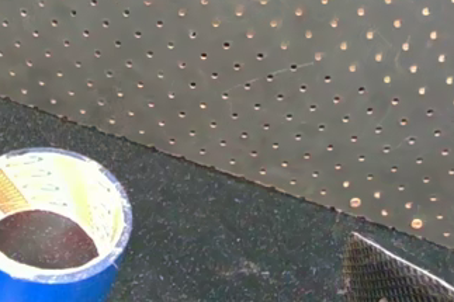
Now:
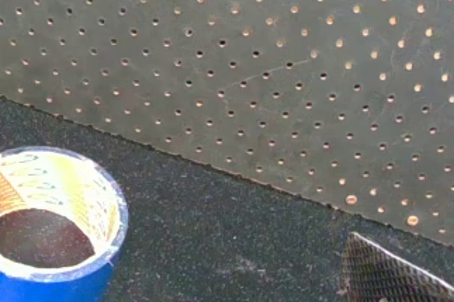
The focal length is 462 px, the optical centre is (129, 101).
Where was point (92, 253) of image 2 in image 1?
[96, 254]
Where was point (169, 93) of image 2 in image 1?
[173, 95]
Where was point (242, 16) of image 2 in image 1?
[246, 18]
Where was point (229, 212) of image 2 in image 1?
[233, 214]
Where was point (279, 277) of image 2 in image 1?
[282, 279]
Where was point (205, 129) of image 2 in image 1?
[209, 131]
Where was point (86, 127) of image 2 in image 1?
[90, 128]
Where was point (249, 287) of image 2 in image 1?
[253, 289]
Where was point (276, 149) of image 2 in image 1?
[279, 151]
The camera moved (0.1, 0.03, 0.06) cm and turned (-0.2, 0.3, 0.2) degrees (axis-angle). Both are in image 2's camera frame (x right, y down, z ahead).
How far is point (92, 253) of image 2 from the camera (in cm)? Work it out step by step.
Same point in image 1: (96, 254)
Lens distortion: small
Without the rotation = (96, 254) rotated by (0.2, -0.3, -0.2) degrees = (94, 252)
Disparity in x = 94 − 92 = 2 px, too small to triangulate
Depth by eye ≈ 28.4 cm
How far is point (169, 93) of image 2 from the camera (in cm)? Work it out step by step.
Same point in image 1: (173, 95)
Lens distortion: small
Without the rotation = (173, 95) rotated by (0.2, -0.3, -0.2) degrees = (171, 93)
Disparity in x = 171 − 169 = 2 px, too small to triangulate
Depth by eye ≈ 35.9 cm
